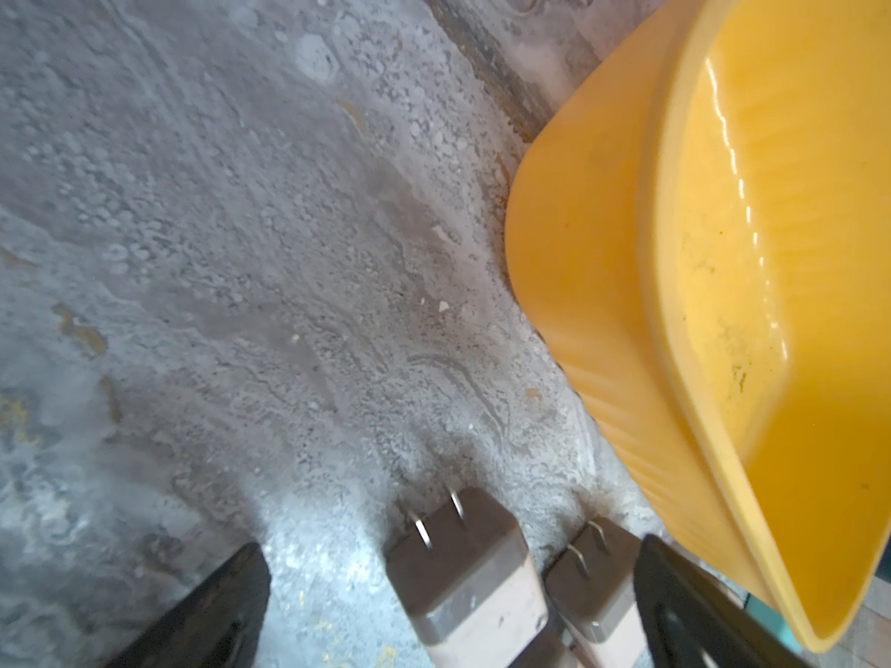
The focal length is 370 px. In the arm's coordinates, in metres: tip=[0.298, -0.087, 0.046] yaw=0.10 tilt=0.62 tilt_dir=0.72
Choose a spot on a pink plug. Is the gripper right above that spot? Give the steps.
Pink plug: at (466, 578)
Spot straight below the gripper: (402, 496)
Error right in the image ≈ 0.009 m
Error up in the image ≈ -0.013 m
Image right, in the arm's axes = (cos(yaw), sin(yaw)) = (cos(0.10), sin(0.10)) = (0.995, 0.100)
Image up, in the arm's axes = (-sin(yaw), cos(yaw)) = (-0.100, 0.995)
Move = error right × image right + error up × image up = 0.009 × (0.995, 0.100) + (-0.013) × (-0.100, 0.995) = (0.010, -0.012) m
Target = tip + move = (0.298, -0.087) + (0.010, -0.012) = (0.308, -0.099) m
Length of the move = √(0.010² + (-0.012)²) = 0.016 m
Lined up (within 0.02 m)? 0.016 < 0.02, so yes
